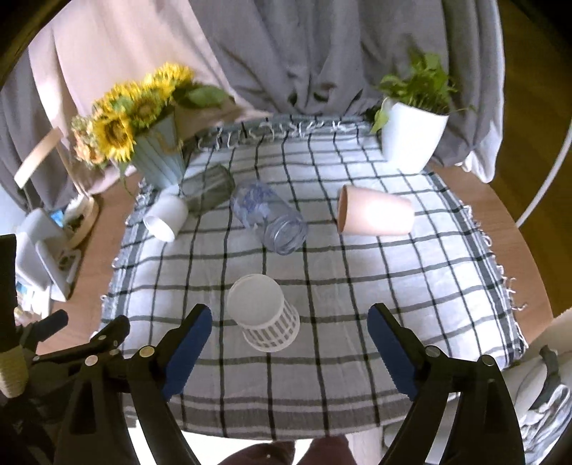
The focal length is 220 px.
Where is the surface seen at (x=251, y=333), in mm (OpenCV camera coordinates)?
(-35, 83, 195)

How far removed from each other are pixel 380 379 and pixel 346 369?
0.047 meters

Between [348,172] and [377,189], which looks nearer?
[377,189]

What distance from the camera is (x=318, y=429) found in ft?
0.617

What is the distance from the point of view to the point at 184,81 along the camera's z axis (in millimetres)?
313

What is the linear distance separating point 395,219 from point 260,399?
0.297 m

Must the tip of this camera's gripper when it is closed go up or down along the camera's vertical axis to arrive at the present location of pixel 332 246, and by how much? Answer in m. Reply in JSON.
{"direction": "up", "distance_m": 0.035}

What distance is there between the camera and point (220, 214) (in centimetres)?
38.5

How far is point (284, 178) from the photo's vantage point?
42.5 cm

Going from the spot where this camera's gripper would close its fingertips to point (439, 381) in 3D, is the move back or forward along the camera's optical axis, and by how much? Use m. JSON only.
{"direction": "back", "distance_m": 0.077}

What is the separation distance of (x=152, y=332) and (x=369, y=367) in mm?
306

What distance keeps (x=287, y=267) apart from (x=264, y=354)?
0.125 meters

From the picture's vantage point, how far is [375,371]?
22.1 centimetres

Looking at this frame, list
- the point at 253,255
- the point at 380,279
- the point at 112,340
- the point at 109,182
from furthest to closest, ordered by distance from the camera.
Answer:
1. the point at 109,182
2. the point at 253,255
3. the point at 380,279
4. the point at 112,340

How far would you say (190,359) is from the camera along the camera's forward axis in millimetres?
82

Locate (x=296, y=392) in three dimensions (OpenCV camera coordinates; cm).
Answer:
(0.9, 17.2, 21.8)

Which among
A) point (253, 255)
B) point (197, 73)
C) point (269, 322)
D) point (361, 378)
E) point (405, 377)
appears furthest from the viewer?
point (197, 73)

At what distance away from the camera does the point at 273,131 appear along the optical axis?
0.496m

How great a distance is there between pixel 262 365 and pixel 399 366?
0.208m

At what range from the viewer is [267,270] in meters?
0.313

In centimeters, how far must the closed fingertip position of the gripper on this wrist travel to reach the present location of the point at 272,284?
7.3

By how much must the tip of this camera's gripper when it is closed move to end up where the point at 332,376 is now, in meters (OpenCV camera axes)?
(0.051, 0.118, 0.096)

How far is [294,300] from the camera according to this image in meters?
0.285

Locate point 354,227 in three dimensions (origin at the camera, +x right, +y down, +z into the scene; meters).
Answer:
(0.091, -0.025, 0.294)

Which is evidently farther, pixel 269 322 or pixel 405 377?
pixel 269 322

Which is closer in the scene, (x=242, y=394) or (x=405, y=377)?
(x=405, y=377)

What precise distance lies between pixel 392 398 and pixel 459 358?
11.4cm
